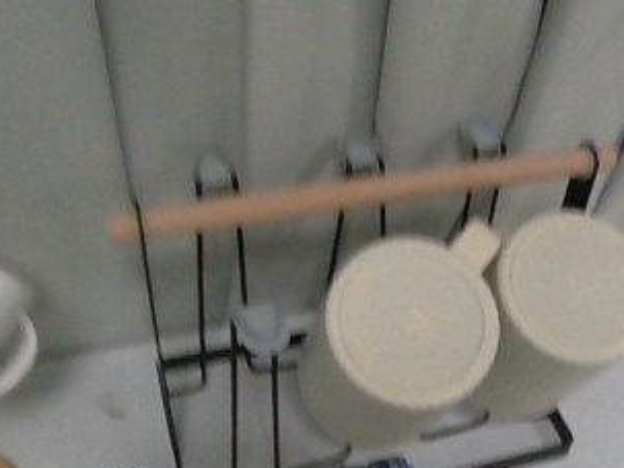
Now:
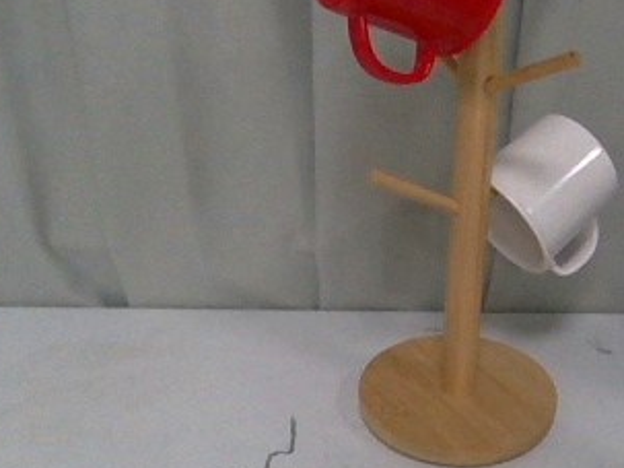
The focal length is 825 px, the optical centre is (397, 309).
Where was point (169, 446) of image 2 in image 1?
out of view
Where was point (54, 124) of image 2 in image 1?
out of view
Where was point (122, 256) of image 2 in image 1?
out of view
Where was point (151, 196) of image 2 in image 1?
out of view
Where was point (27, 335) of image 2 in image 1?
out of view
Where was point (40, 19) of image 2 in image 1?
out of view
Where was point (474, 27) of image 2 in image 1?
out of view
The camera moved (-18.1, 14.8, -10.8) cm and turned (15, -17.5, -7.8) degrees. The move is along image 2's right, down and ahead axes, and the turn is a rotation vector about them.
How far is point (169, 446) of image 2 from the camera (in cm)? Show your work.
Match in image 1: out of view, so can't triangulate
Estimated depth ≈ 49.6 cm
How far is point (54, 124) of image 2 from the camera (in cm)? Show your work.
Match in image 1: out of view, so can't triangulate
Estimated depth ≈ 53.3 cm
